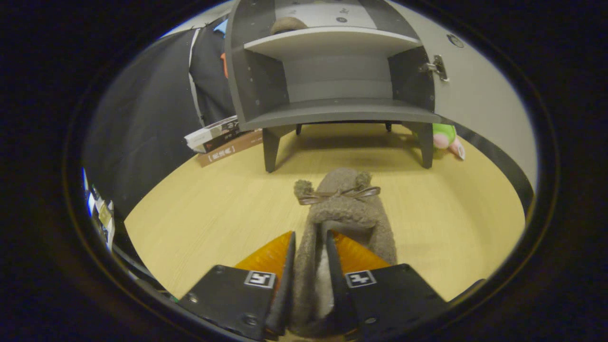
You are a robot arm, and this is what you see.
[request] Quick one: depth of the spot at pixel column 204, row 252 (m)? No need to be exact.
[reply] 0.17 meters
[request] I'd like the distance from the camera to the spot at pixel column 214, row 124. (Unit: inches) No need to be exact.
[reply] 19 inches
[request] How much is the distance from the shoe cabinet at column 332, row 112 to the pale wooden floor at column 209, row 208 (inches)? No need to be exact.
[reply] 13 inches
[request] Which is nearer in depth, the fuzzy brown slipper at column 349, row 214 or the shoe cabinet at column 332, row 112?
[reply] The fuzzy brown slipper
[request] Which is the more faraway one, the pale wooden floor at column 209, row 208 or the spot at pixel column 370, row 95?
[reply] The spot at pixel column 370, row 95
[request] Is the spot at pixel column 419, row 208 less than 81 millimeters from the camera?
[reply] No
